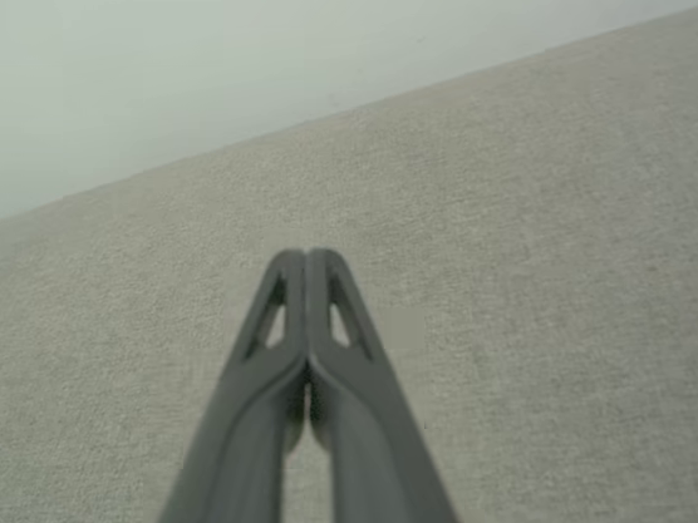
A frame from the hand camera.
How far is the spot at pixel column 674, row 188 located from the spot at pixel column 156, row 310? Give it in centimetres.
27.6 centimetres
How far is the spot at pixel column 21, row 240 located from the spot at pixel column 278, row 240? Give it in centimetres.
28.1 centimetres
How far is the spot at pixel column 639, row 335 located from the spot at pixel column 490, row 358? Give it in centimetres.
5.6 centimetres
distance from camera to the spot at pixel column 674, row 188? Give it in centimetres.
29.2 centimetres
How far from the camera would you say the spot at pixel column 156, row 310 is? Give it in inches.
13.7 inches
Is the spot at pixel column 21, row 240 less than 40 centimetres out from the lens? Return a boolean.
false
